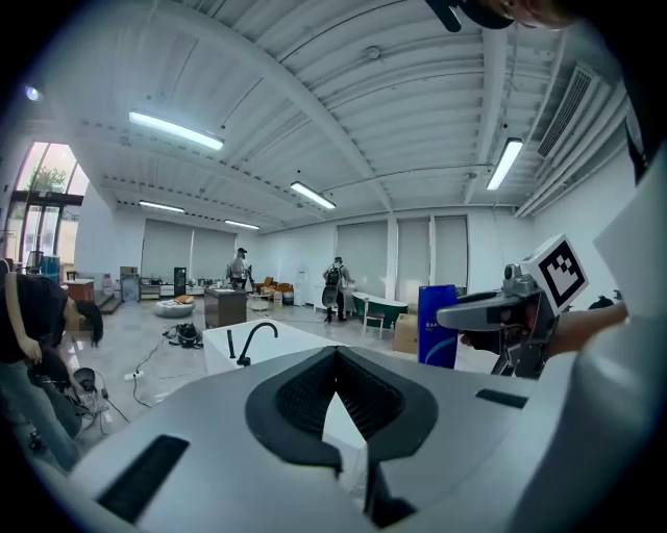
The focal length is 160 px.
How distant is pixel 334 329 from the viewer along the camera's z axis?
10.497ft

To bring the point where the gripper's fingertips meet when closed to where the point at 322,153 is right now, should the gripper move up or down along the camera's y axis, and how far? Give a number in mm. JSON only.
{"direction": "up", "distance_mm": 1821}

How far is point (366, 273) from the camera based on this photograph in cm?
419.4

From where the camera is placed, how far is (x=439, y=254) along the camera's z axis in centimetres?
327.6

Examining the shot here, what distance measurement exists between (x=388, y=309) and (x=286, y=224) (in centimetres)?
441.3

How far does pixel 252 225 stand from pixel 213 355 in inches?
192.49

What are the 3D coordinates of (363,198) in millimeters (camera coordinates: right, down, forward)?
(736, -1689, 3596)

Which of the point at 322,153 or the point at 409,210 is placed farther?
the point at 409,210

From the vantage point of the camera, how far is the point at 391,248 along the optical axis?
12.595 ft

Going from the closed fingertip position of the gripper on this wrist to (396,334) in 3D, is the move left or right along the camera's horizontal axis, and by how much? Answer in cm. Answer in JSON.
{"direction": "right", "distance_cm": 99.6}

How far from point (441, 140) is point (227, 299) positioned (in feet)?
12.60

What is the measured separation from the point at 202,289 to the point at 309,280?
3.97 meters

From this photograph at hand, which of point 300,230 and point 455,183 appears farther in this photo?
point 300,230

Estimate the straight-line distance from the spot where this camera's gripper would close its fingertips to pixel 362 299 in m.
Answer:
3.33

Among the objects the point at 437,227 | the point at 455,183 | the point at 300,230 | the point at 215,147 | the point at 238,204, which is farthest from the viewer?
the point at 300,230

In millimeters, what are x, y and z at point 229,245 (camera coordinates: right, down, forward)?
(-3880, -848, 5274)

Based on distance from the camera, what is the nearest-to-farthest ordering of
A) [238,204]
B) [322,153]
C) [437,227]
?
1. [322,153]
2. [437,227]
3. [238,204]

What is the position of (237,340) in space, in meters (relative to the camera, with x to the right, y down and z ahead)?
(-0.841, 0.646, 1.182)

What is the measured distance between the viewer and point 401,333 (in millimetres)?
2210

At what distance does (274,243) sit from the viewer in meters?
5.86

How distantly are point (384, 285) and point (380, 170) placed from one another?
8.828 feet

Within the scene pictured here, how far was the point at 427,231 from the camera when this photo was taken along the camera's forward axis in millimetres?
3444

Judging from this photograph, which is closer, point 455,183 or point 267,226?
point 455,183

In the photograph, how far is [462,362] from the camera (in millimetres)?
1671

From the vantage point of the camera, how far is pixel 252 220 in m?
4.77

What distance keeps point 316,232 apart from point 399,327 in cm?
382.6

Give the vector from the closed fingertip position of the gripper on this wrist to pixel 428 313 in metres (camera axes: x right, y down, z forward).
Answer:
(0.121, 0.009, 0.078)
